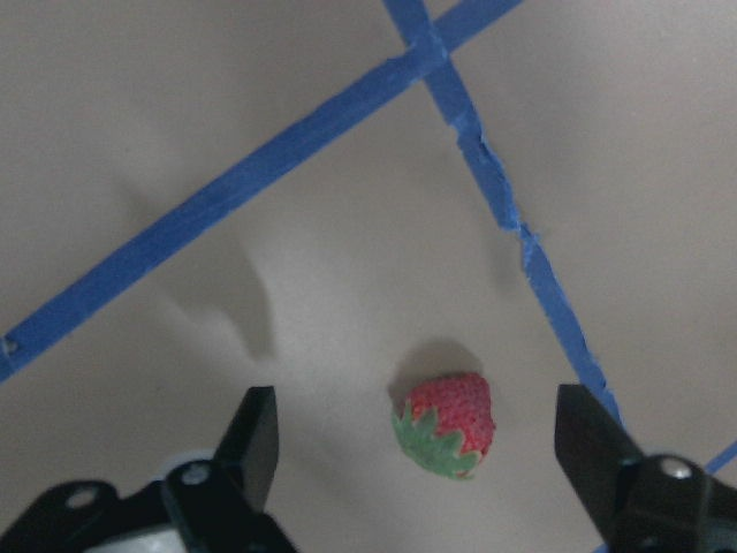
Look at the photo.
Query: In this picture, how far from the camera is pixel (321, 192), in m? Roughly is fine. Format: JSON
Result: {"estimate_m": 0.15}
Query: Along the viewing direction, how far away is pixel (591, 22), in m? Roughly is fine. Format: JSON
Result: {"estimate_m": 0.16}
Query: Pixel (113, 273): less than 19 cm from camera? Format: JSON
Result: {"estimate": true}
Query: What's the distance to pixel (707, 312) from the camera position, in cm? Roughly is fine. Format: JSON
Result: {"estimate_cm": 22}
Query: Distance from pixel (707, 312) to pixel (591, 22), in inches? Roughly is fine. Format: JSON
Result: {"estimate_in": 5}
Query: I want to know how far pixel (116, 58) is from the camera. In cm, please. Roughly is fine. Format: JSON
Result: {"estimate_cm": 13}
